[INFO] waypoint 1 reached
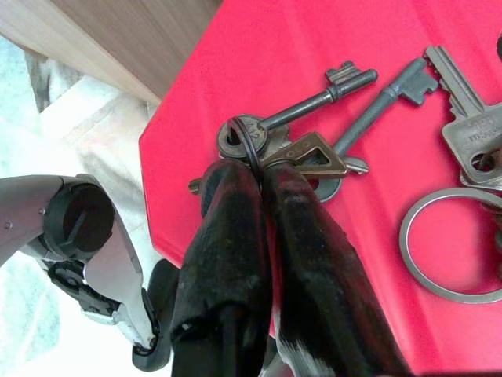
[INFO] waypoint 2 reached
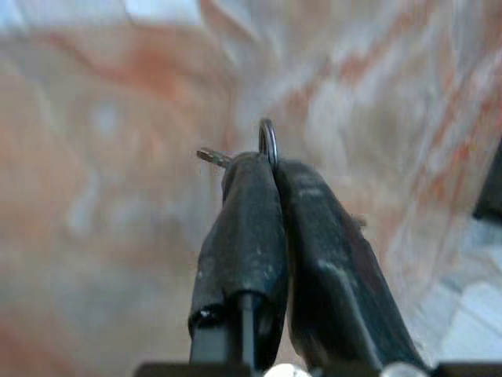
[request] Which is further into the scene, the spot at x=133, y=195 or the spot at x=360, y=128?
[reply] The spot at x=360, y=128
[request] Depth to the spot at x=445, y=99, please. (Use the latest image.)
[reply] 33.6 cm
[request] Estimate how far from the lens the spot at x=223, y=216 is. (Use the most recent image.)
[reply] 6.5 cm
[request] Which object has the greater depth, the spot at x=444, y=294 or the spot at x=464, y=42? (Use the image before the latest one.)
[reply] The spot at x=464, y=42
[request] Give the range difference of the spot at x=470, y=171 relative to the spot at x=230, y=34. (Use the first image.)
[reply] -5.4 cm
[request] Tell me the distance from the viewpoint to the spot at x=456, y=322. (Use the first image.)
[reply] 9.5 cm
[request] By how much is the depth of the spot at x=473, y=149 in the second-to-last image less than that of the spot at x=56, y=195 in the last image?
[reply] 3.1 cm
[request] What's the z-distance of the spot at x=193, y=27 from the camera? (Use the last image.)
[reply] 14.0 cm
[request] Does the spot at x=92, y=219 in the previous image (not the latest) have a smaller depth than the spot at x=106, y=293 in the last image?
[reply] Nope
